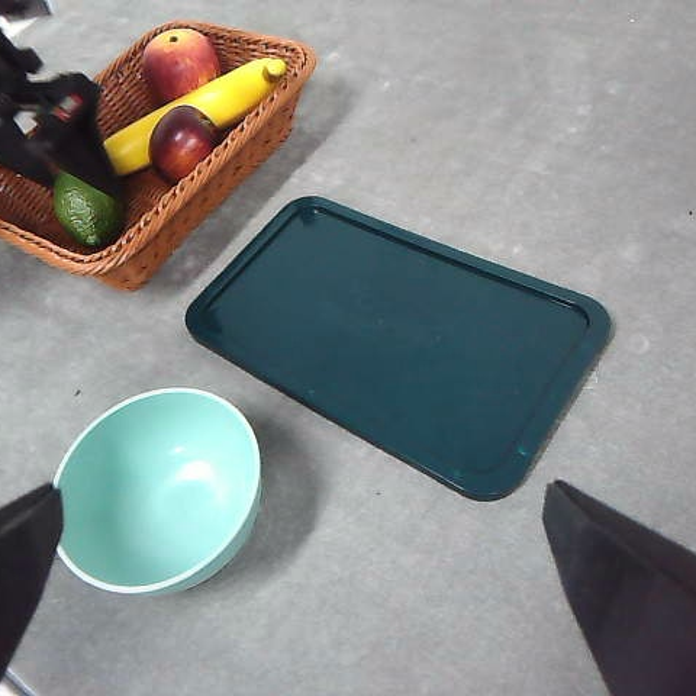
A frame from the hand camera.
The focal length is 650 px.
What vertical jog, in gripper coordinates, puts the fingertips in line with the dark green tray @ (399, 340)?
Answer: The TCP, moving up or down in the gripper's own frame to center on the dark green tray @ (399, 340), needs to go 86 mm down.
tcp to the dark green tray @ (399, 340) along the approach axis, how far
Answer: The forward distance from the fingertips along the tool axis to the dark green tray @ (399, 340) is 314 mm.
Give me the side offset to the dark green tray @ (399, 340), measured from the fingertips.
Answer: Laterally, the dark green tray @ (399, 340) lies away from the gripper tips by 66 mm right.
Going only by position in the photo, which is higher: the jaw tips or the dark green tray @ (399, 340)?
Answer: The dark green tray @ (399, 340) is higher in the photo.
